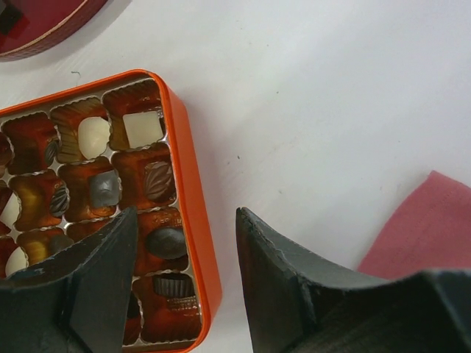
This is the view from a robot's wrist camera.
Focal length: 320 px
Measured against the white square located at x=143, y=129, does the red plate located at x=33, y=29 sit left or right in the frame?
left
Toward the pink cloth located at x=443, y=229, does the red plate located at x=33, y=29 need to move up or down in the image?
down
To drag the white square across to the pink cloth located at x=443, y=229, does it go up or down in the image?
down
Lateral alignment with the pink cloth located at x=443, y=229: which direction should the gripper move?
right
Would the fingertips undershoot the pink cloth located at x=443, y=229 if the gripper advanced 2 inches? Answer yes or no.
no
